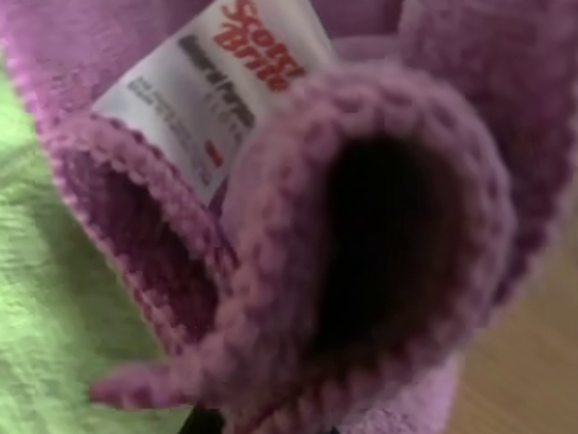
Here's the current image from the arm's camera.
the point at <457, 328> depth estimate (meters) ... 0.063
the point at <486, 374>/the point at <207, 414> farther from lens ... point at <486, 374>
the point at <316, 421> depth estimate (meters) ... 0.066
the point at <461, 411> vs the point at <563, 89> farther ... point at <461, 411>
the point at <533, 397> depth estimate (meters) ... 0.316
